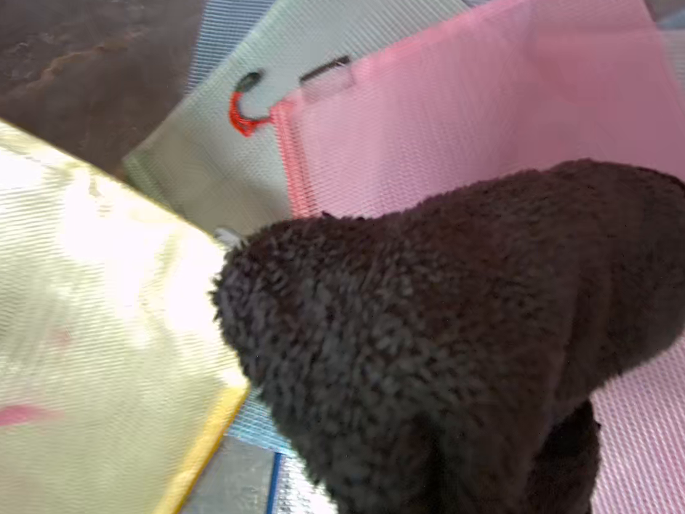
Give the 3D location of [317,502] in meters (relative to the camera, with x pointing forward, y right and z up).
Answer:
(0.266, -0.010, -0.132)

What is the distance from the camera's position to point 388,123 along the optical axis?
26.1cm

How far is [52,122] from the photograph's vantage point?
1.243 feet

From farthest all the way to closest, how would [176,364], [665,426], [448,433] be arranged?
[176,364]
[665,426]
[448,433]

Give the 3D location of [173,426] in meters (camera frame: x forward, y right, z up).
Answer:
(0.306, -0.102, -0.099)

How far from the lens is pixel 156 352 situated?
12.17 inches

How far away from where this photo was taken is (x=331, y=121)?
0.277m

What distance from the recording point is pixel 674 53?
0.194 meters

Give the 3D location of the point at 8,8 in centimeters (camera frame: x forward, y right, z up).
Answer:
(41.0, -28.1, 20.3)

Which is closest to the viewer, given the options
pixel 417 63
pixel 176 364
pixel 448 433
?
pixel 448 433

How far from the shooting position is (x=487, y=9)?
0.239m

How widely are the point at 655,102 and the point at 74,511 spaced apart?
1.414 feet

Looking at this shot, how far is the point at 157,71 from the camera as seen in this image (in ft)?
1.122

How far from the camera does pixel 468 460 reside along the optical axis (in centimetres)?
6.2

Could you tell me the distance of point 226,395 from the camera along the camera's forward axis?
11.59 inches

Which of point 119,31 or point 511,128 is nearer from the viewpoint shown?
point 511,128

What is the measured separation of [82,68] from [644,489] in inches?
18.60

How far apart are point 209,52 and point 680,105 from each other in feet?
1.053

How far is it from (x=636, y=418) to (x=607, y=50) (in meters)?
0.194

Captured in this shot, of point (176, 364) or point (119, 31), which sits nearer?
point (176, 364)

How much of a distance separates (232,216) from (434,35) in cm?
17.7

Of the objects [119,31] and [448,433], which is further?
[119,31]
